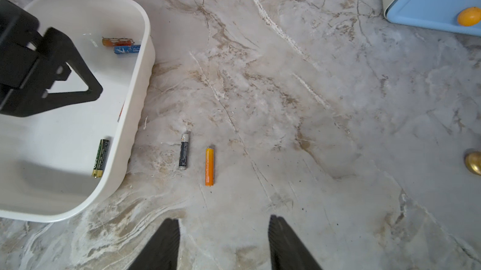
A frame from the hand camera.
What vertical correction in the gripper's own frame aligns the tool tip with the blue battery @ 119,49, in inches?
Go 1.1 in up.
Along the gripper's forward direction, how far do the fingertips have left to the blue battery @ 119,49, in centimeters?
About 24.5 cm.
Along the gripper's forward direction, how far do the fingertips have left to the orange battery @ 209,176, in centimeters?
About 12.9 cm.
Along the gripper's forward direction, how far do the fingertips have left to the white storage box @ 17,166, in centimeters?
About 13.7 cm.
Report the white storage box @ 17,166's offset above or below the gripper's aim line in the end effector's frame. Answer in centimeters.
It's 8.5 cm down in the gripper's frame.
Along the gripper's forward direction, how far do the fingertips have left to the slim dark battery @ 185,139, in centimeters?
About 16.0 cm.
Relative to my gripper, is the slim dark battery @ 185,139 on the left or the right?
Left, no doubt.
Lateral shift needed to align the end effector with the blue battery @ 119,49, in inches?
My estimate is 6.2 in left.
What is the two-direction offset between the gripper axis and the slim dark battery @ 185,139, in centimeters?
You'd move 5.3 cm left and 6.2 cm down.
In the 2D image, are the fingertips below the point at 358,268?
No.
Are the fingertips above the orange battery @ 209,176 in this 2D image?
No.
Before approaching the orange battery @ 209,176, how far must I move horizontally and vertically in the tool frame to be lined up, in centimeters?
Shift 2.0 cm left and 9.1 cm down.
